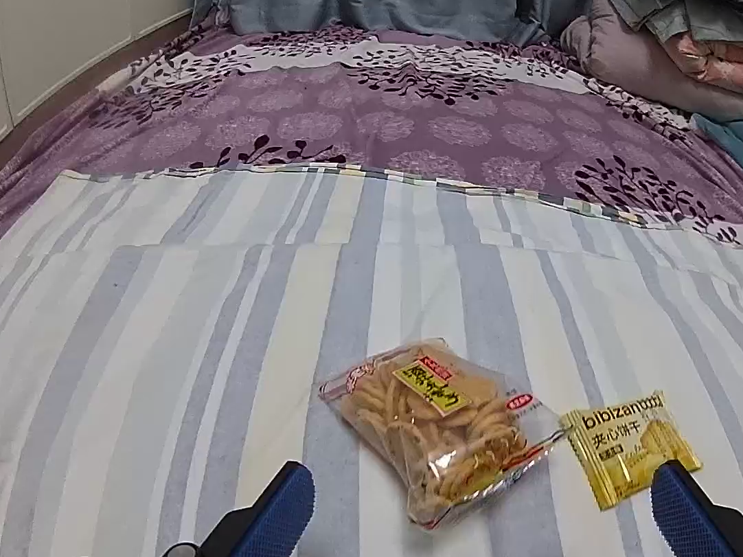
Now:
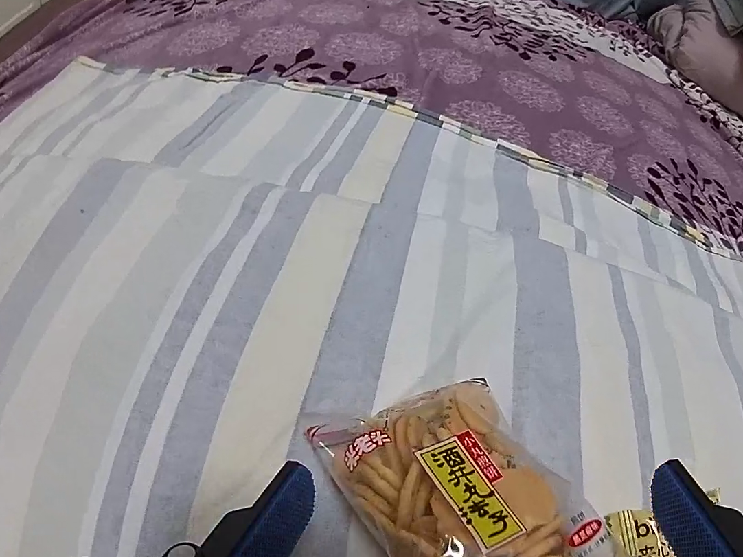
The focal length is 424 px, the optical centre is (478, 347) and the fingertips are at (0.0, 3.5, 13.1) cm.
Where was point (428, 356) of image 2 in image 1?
[400, 335]
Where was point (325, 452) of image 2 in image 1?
[335, 403]
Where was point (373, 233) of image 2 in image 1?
[347, 263]
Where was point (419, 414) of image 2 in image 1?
[396, 362]
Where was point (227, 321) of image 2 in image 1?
[250, 337]
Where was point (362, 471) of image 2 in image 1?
[360, 396]
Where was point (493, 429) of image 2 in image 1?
[448, 357]
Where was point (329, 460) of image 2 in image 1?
[338, 406]
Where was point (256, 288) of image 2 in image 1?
[267, 313]
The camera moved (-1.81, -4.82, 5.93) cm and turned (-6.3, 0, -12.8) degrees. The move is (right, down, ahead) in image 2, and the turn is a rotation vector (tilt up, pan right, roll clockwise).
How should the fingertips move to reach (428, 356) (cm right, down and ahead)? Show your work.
Match in image 1: (400, 335)
Lens distortion: small
Without the rotation = (400, 335) rotated by (6.3, 0, 12.8) degrees = (409, 271)
Parallax in y = 271 − 356 = -85 px
Pixels from centre = 271 − 347 = -76 px
Depth = (focal length × move down − pixels from centre × move ahead) ÷ parallax = (424 × (-4.82) − (-76) × 5.93) ÷ (-85) = (-2043.68 − (-450.68)) ÷ (-85) = -1593 ÷ (-85) = 18.7 cm
Right of the camera = (x − centre x) × depth ÷ focal length = (428 − 478) × 18.7 ÷ 424 = -2.2 cm
Down from the camera = (y − centre y) × depth ÷ focal length = (356 − 347) × 18.7 ÷ 424 = 0.4 cm
From the fingertips = (right, down, depth) − fingertips = (-2.2, 0.4, 18.7) − (0.0, 3.5, 13.1) = (-2.2, -3.1, 5.6) cm
Is that point where the fingertips would close? no
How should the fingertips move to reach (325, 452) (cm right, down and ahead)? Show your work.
Match in image 1: (335, 403)
Lens distortion: small
Without the rotation = (335, 403) rotated by (6.3, 0, 12.8) degrees = (332, 324)
Parallax in y = 324 − 452 = -128 px
Pixels from centre = 324 − 347 = -23 px
Depth = (focal length × move down − pixels from centre × move ahead) ÷ parallax = (424 × (-4.82) − (-23) × 5.93) ÷ (-128) = (-2043.68 − (-136.39)) ÷ (-128) = -1907.29 ÷ (-128) = 14.9 cm
Right of the camera ≈ -5.7 cm
Down from the camera ≈ 3.9 cm
From the fingertips = (right, down, depth) − fingertips = (-5.7, 3.9, 14.9) − (0.0, 3.5, 13.1) = (-5.7, 0.4, 1.8) cm
Is that point where the fingertips would close? no
